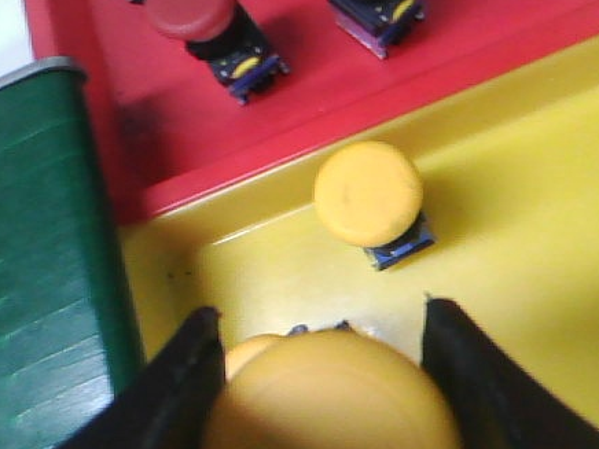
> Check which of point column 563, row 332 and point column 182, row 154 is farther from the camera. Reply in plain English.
Point column 182, row 154 is more distant.
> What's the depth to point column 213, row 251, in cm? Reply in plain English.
I'd say 32.1 centimetres.
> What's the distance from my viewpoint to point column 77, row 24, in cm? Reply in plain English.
Somewhere near 35.1 centimetres.
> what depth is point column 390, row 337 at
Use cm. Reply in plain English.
Depth: 29.5 centimetres.
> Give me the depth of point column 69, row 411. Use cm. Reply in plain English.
Point column 69, row 411 sits about 25.5 centimetres away.
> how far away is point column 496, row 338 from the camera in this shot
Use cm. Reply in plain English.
28.4 centimetres from the camera.
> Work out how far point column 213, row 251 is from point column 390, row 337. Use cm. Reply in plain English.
9.1 centimetres
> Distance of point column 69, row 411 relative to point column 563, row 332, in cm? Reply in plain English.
I'd say 19.3 centimetres.
